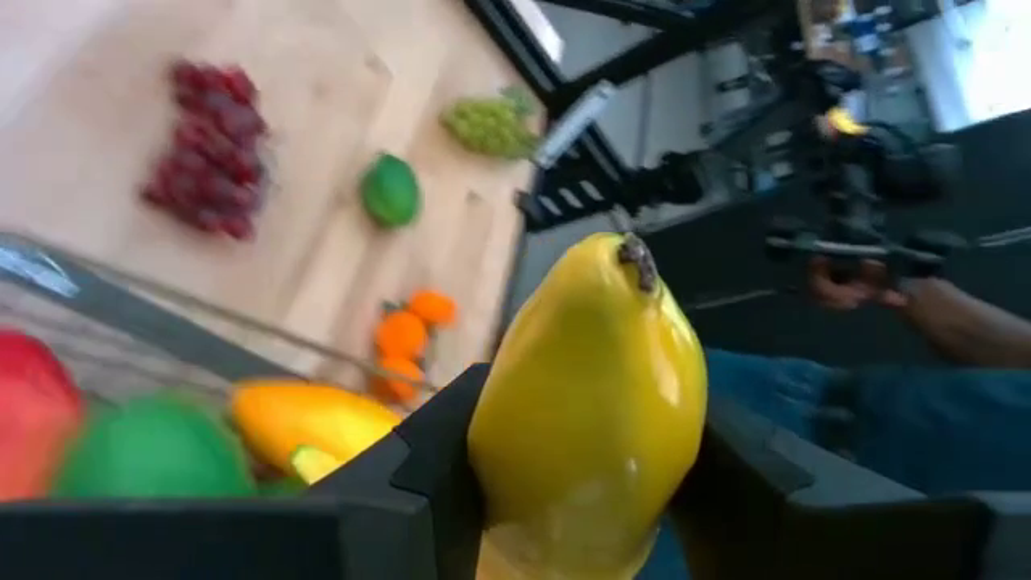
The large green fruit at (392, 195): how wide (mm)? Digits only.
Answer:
56
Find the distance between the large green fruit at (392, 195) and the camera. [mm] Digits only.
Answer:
464
